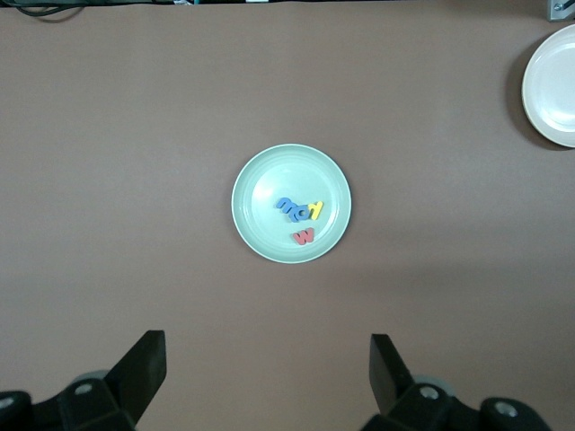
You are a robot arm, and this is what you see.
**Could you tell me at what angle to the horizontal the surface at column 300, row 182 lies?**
~1 degree

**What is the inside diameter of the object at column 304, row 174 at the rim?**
~7.4 in

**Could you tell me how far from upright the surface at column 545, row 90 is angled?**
~84 degrees

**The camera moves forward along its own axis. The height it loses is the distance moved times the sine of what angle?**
~87 degrees

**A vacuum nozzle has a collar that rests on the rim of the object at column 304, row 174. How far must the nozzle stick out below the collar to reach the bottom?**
~0.8 in

